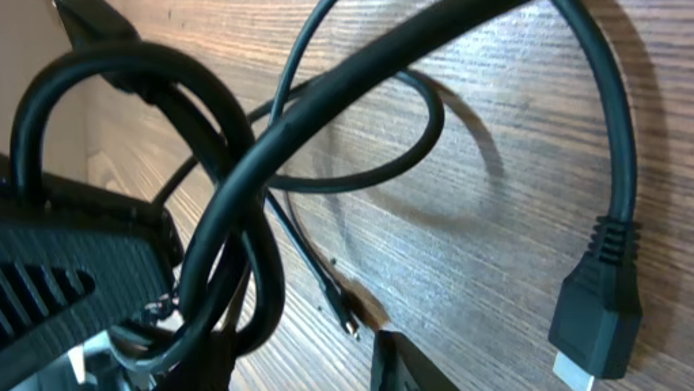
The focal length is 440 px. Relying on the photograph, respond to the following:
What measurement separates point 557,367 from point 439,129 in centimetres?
8.7

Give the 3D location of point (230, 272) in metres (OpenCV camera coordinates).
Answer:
(-0.024, 0.015, 0.087)

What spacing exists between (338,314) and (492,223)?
0.322ft

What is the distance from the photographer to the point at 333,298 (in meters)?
0.224

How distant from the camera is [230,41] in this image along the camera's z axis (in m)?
0.286

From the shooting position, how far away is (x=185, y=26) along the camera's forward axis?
339 mm

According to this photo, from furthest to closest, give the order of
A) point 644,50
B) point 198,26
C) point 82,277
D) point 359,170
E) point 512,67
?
point 198,26, point 359,170, point 512,67, point 644,50, point 82,277

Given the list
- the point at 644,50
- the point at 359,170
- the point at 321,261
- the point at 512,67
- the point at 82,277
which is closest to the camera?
the point at 82,277

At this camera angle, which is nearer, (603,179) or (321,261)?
(603,179)

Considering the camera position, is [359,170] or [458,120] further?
[359,170]

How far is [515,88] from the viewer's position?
0.483 feet

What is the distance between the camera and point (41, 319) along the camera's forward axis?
8.7cm

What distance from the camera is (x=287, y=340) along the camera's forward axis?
275 mm

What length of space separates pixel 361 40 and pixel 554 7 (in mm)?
86

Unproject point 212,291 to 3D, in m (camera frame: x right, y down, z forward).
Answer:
(-0.027, 0.019, 0.087)

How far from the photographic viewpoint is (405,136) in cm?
18.4

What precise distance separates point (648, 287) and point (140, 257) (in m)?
0.131

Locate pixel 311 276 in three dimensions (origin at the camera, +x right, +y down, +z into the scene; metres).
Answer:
(-0.020, 0.045, 0.246)

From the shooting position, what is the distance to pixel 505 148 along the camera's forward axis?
0.152m

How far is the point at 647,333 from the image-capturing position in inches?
5.06

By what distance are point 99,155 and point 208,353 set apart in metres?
0.659

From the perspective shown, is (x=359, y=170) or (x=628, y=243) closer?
(x=628, y=243)

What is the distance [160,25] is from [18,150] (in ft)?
1.143
